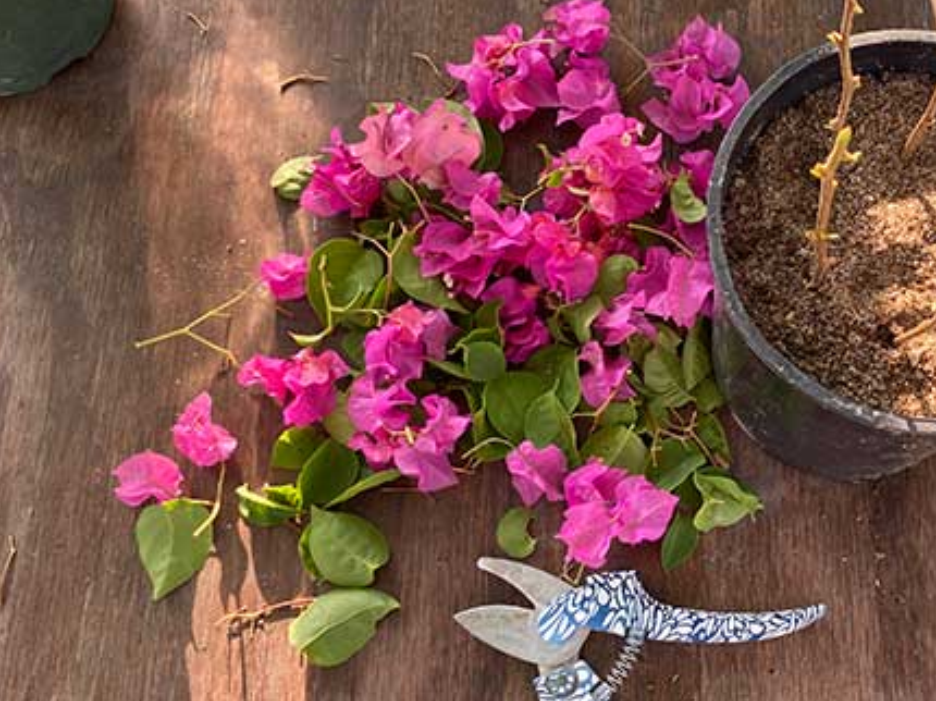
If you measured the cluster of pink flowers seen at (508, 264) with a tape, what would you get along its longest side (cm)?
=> 40.1 cm.
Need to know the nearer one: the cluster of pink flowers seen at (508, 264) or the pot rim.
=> The pot rim is nearer the lens.
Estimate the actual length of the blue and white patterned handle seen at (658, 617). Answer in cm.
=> I'd put the blue and white patterned handle seen at (658, 617) at 14.3 cm.
